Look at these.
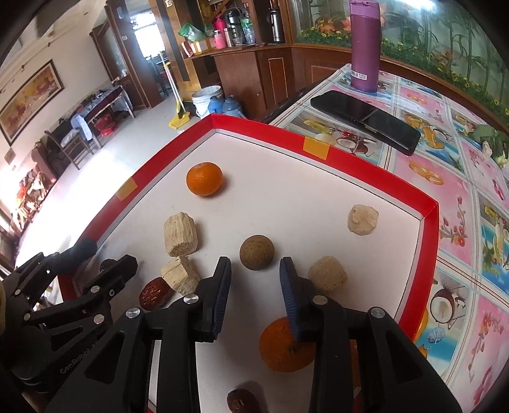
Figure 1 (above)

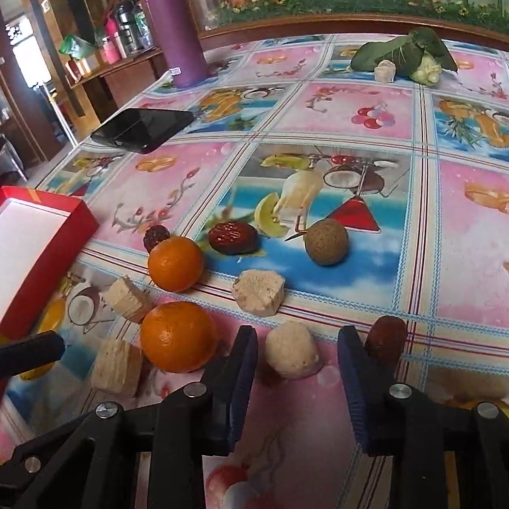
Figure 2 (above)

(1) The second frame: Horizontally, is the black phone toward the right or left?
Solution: left
